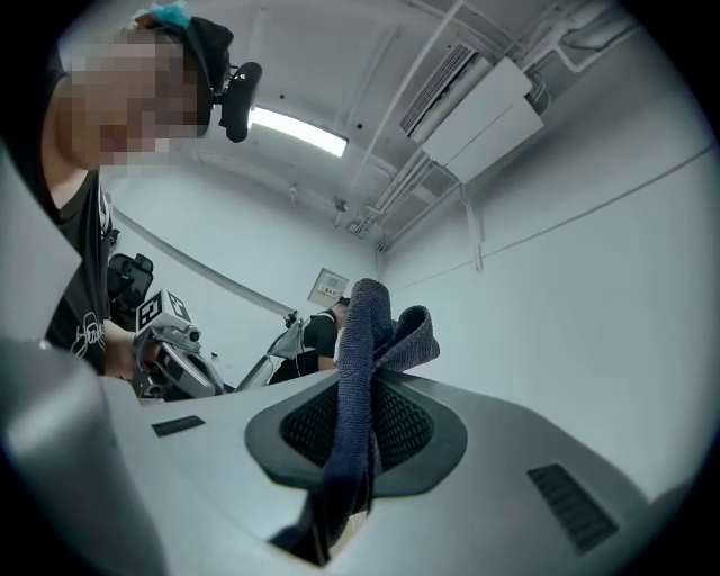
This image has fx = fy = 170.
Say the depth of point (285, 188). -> 241 cm
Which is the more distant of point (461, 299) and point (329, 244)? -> Point (329, 244)
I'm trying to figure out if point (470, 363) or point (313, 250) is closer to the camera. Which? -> Point (470, 363)
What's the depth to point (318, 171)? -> 221 cm
